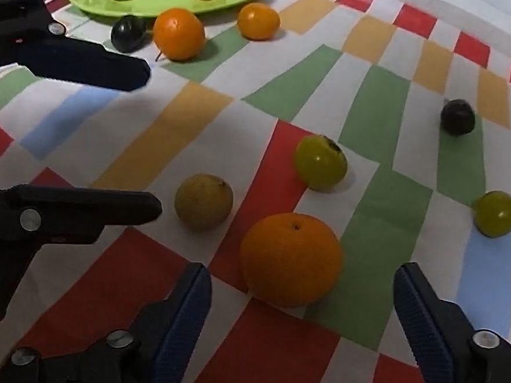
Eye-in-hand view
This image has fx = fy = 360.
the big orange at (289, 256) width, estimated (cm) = 4
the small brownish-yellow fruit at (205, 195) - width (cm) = 3
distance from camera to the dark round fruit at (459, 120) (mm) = 240
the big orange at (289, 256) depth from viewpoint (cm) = 13
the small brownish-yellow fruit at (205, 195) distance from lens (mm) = 149
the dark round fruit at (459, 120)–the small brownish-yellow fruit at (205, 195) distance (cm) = 19
